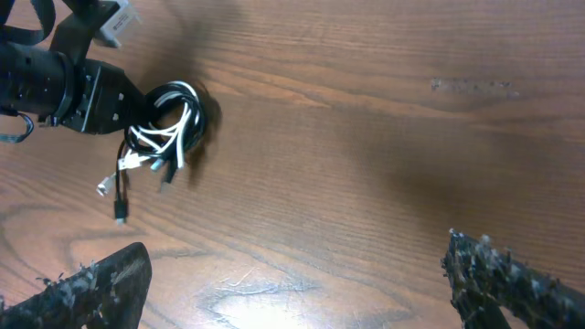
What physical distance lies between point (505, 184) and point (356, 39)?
21.5 cm

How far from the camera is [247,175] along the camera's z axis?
1.038 feet

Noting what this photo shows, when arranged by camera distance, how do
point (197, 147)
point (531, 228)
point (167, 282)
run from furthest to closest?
point (197, 147)
point (167, 282)
point (531, 228)

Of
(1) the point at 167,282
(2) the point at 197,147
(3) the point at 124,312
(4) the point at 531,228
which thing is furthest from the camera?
(2) the point at 197,147

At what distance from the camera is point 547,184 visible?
0.848ft

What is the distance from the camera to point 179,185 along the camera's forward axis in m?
0.33

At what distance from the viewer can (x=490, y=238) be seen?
9.97 inches

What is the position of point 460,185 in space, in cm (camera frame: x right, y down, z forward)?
(15.7, 2.0, 27.2)

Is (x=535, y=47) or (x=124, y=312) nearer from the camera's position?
(x=124, y=312)

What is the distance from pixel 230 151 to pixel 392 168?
17.2 cm

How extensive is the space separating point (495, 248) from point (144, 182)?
1.169 ft

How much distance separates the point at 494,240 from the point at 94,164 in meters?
0.43

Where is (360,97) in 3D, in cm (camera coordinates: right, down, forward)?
(7.7, -7.1, 32.1)

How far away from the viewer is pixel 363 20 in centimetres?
35.2

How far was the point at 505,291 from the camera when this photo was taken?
0.07 meters

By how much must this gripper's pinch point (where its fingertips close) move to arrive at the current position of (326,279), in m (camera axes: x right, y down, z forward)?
(0.034, 0.070, 0.174)

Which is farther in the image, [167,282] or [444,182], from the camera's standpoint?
[167,282]

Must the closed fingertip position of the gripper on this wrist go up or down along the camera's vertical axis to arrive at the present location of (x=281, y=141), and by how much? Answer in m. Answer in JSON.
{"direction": "up", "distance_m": 0.059}

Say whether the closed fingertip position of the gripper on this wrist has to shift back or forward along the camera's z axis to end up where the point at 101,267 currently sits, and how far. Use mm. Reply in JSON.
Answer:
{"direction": "back", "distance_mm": 20}

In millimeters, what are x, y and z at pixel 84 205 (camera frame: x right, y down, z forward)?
(-241, 49, 346)

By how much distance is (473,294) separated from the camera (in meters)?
0.08

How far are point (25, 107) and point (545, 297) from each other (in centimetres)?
33.7

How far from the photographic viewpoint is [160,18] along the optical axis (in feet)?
1.38

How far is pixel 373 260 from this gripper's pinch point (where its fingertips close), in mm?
194

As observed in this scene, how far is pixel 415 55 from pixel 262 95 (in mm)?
175

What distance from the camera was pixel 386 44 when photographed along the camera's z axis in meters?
0.34

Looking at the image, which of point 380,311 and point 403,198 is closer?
point 380,311
